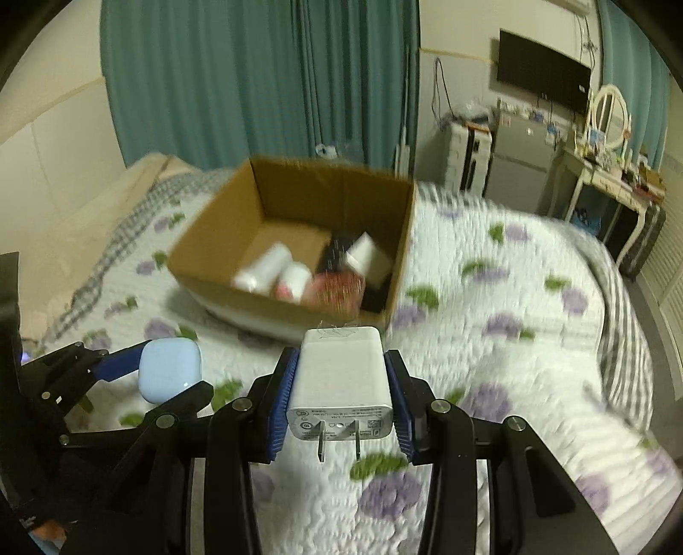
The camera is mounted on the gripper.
distant one of point (294,470), point (340,103) = Point (340,103)
depth order point (360,88) vs point (157,97) - farther = Point (360,88)
point (544,214) compared to point (360,230), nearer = Point (360,230)
point (485,173) camera distance = 1.35 m
direct distance point (485,173)–point (360,88) = 1.16 m
